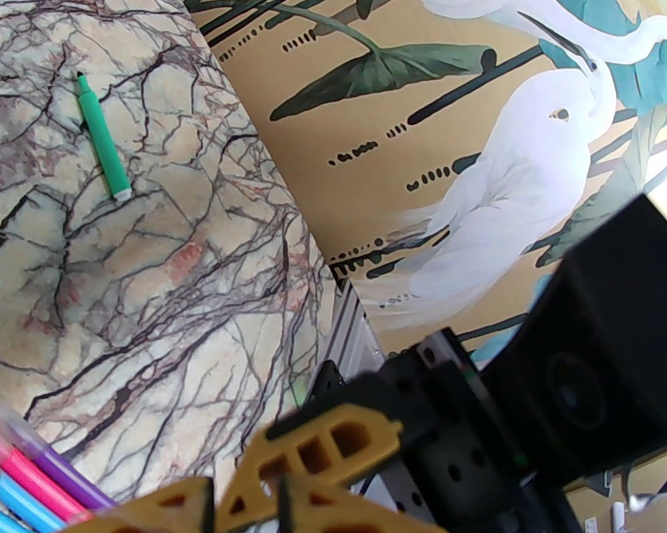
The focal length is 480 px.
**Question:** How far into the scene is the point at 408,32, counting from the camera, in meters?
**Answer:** 0.618 m

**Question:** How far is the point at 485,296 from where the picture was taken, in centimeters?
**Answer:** 77.4 cm

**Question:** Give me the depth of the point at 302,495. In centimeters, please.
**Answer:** 7.9 cm

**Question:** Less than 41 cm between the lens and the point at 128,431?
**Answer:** Yep

